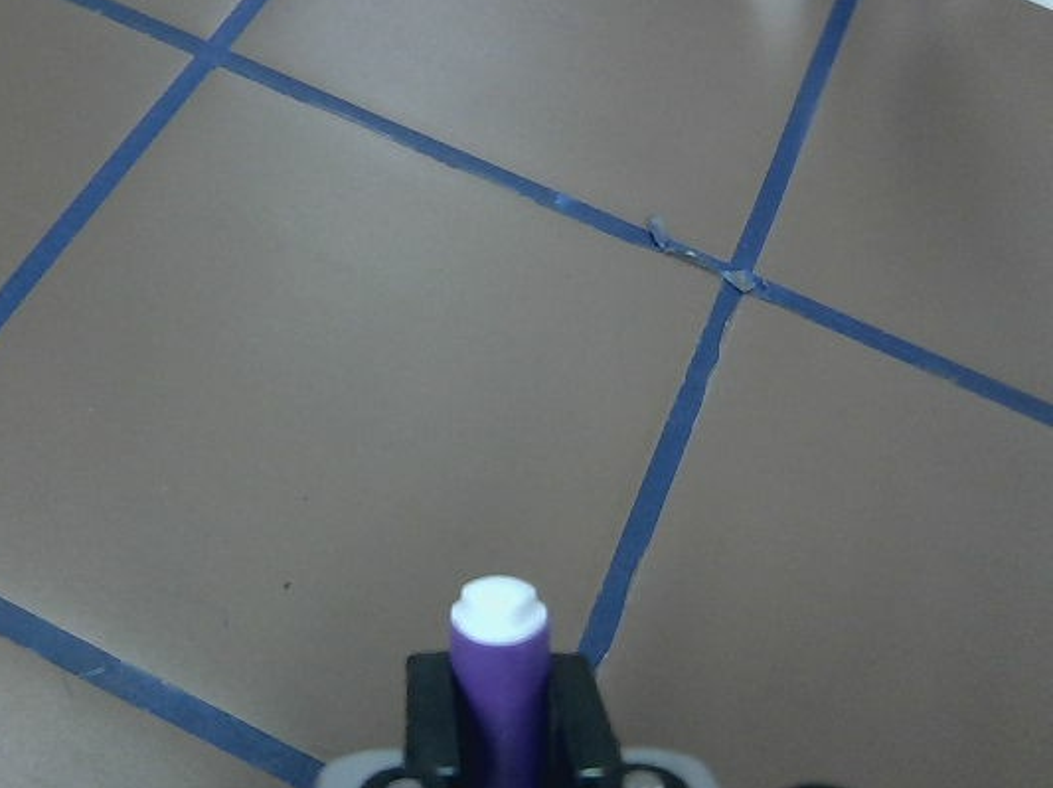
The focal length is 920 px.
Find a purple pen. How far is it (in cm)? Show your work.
Pixel: (502, 656)
Edge pixels: (467, 714), (546, 714)
Span in pixels = 546 - 467 = 79 px
True span ~ 1.2 cm
Depth = focal length * true span / span in pixels = 920 * 1.2 / 79 = 14.0 cm
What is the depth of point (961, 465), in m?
0.347
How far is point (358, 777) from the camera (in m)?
0.115
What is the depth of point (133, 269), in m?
0.352
